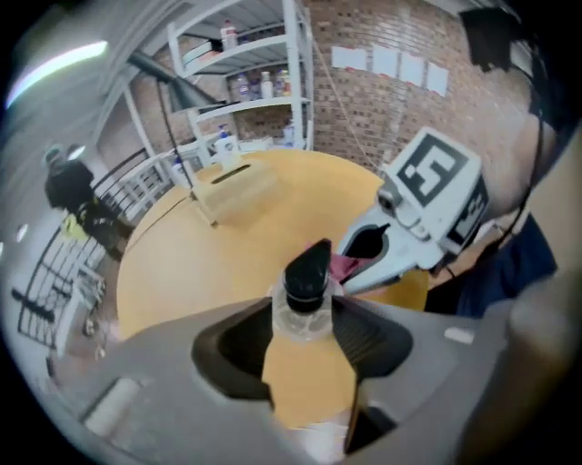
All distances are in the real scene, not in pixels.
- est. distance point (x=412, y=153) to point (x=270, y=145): 136.8 cm
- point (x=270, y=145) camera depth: 117.4 cm
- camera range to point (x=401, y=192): 10.3 cm
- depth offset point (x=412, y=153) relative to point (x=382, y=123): -96.5 cm
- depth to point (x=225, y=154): 49.2 cm
